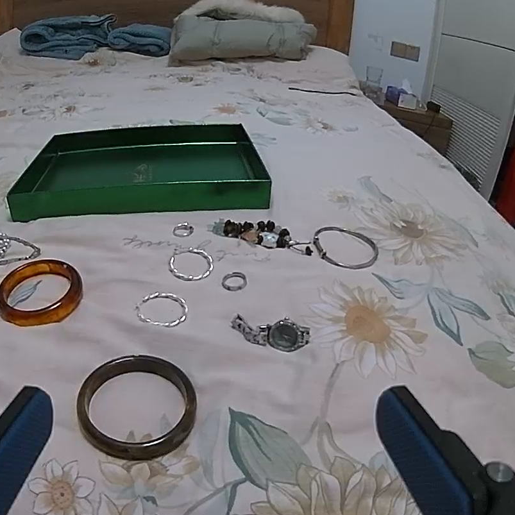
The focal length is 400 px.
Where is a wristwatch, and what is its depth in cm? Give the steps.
Pixel: (288, 337)
Edges: (232, 320), (307, 341)
Size in pixels = √((307 − 232)² + (341 − 320)²) = 78 px
True size ≈ 5.8 cm
Distance = focal length × true size ÷ size in pixels = 400 × 5.8 ÷ 78 = 29.7 cm
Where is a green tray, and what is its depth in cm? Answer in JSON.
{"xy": [167, 166], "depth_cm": 52.1}
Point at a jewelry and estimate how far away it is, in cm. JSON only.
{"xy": [124, 450], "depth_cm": 20.0}
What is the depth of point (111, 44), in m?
1.389
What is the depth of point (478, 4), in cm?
110.6
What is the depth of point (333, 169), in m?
0.540
